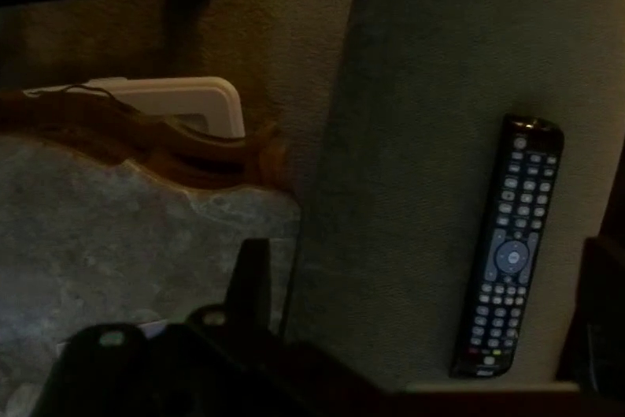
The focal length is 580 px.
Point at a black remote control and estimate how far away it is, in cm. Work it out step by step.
Location: (531, 141)
Endpoints: (477, 243), (536, 256)
Apparent size = sqrt((536 - 477)^2 + (256 - 243)^2) = 60 px
Physical size ≈ 4.7 cm
Distance = focal length * physical size / apparent size = 580 * 4.7 / 60 = 45.4 cm
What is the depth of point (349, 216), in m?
0.477
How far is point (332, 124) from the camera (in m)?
0.509
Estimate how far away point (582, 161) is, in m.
0.465
